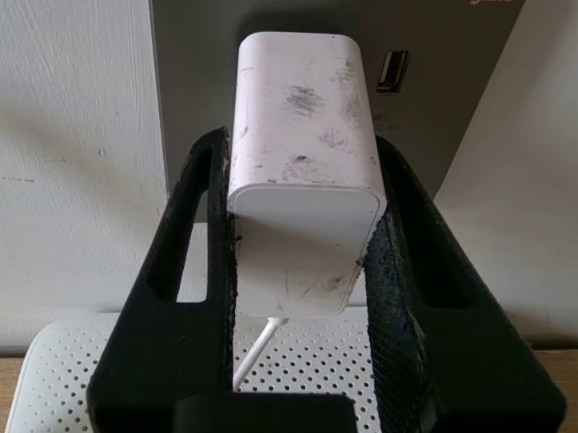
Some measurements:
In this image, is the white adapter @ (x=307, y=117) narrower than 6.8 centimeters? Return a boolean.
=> true
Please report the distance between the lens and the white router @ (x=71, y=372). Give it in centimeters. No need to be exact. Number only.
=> 20
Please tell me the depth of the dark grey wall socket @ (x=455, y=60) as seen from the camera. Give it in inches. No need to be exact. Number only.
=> 5
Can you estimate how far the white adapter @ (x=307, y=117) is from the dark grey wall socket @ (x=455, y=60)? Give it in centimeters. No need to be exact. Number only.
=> 5
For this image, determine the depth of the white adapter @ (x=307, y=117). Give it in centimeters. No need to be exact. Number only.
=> 11
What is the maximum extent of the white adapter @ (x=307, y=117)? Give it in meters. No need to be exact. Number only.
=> 0.07
